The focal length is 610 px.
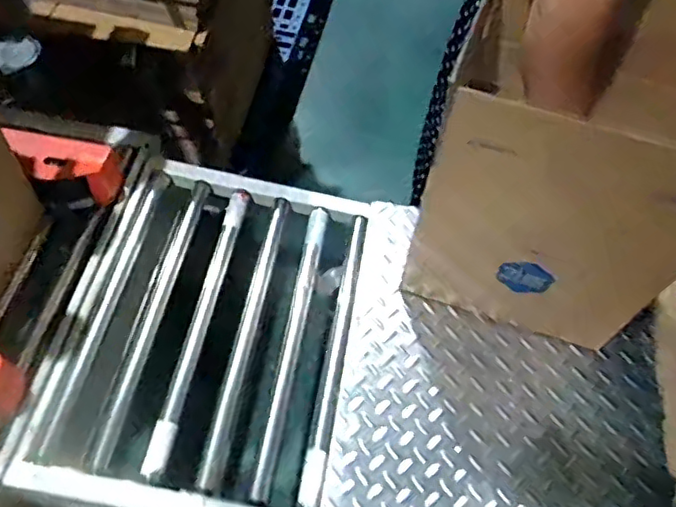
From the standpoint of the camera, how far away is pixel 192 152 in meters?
1.40

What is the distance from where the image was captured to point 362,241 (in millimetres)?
1078

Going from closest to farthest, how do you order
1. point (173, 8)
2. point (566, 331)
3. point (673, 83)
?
point (673, 83), point (566, 331), point (173, 8)

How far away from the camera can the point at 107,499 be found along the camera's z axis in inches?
32.17

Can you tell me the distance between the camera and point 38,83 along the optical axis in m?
1.26

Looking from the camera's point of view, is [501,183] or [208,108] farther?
[208,108]

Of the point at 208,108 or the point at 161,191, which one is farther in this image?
the point at 208,108

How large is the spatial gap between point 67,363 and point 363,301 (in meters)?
0.47

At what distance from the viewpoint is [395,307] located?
0.99 m

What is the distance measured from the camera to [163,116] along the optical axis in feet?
4.37

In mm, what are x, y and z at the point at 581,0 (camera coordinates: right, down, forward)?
(243, -252, 611)

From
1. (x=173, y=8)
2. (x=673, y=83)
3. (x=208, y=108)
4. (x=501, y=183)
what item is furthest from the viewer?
(x=208, y=108)

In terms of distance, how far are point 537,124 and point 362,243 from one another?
1.573ft

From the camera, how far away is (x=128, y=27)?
3.498ft

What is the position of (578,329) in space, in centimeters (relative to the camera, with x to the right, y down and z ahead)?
(38.0, 12.0, 95.7)

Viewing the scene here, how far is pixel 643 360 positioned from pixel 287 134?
1.10m

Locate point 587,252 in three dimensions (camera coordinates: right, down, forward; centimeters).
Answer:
(33.3, -0.1, 80.9)

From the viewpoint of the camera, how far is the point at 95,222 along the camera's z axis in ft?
3.35

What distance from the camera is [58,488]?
81.1 centimetres

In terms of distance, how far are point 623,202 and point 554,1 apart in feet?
0.80

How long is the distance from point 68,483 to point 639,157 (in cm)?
81.5

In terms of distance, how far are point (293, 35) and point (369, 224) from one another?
959 mm

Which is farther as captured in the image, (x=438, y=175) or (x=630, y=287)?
(x=630, y=287)
